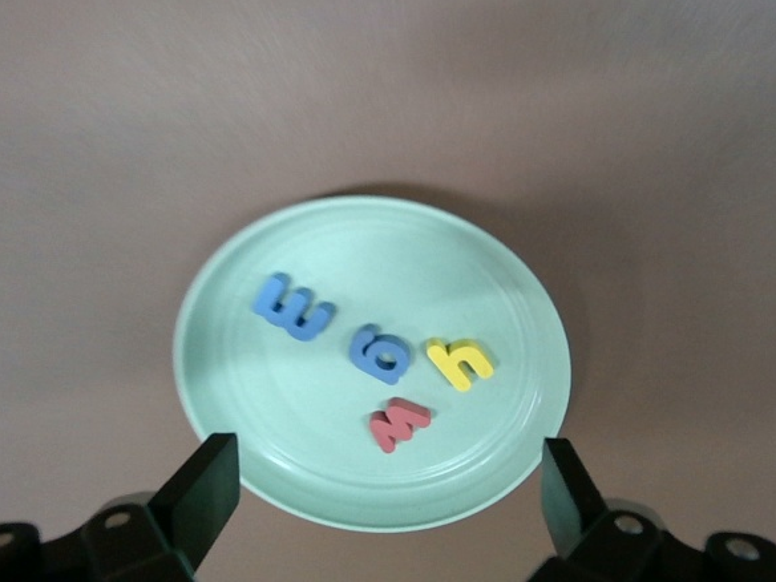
Q1. what in-plane offset gets the end effector aligned with the green plate at column 435, row 263 in the wrist cam view
A) 1.6 cm to the right; 5.6 cm down
B) 1.6 cm to the right; 5.6 cm up
A1. B

Q2. The green plate at column 435, row 263 — how far ahead of the fingertips along the approach axis?
A) 10.1 cm
B) 5.3 cm
A2. A

